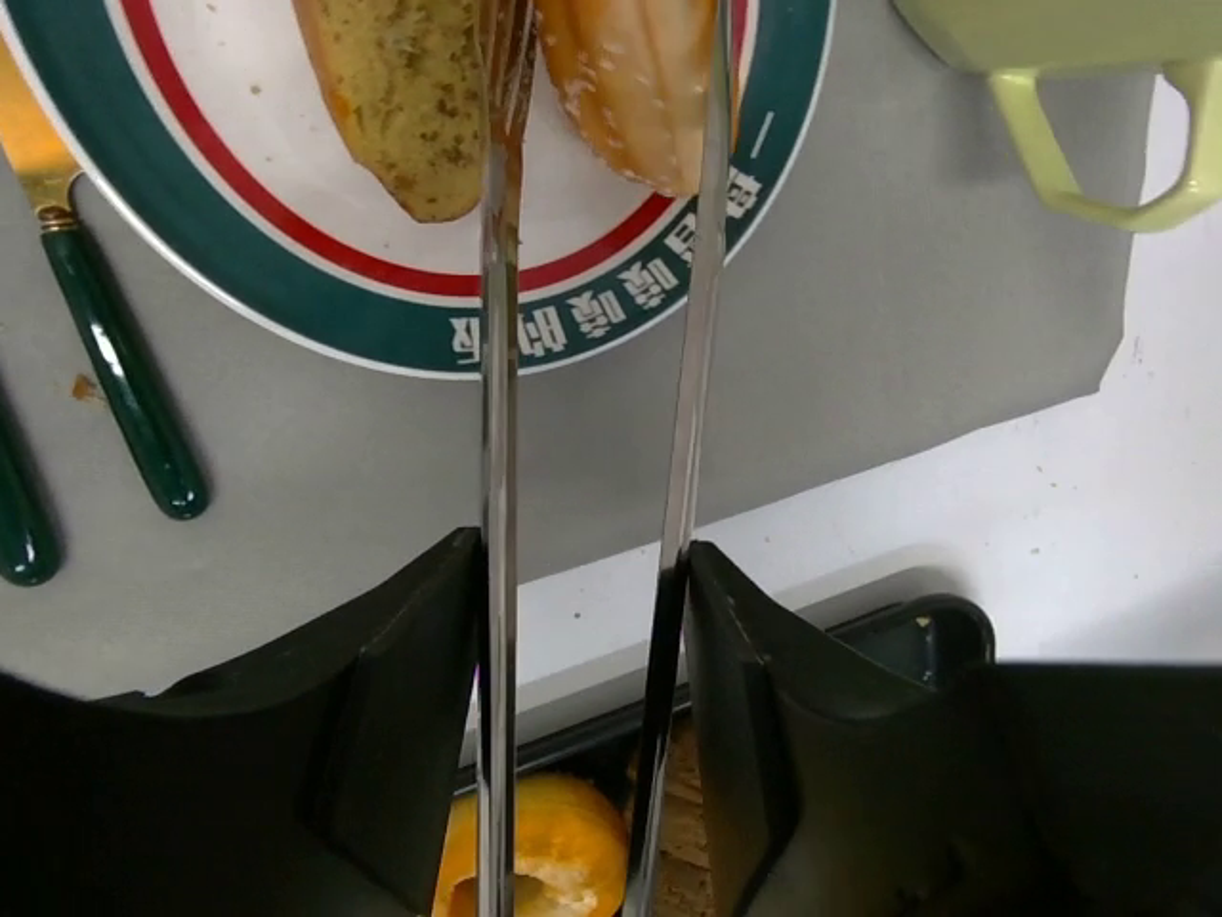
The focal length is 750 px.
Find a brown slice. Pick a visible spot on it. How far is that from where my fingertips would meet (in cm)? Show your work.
Where the fingertips would meet: pixel (580, 549), depth ≈ 14.9 cm
Brown slice: pixel (396, 62), depth ≈ 16.8 cm
Forward = object depth - fingertip depth = 16.8 - 14.9 = 1.9 cm
Right of the fingertips ≈ -4.2 cm
Down from the fingertips ≈ -10.8 cm
Straight-line distance = sqrt(forward^2 + right^2 + down^2) = sqrt(1.9^2 + (-4.2)^2 + (-10.8)^2) = 11.7 cm
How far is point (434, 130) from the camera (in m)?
0.182
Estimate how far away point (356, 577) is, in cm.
24.2
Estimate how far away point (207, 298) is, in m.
0.202
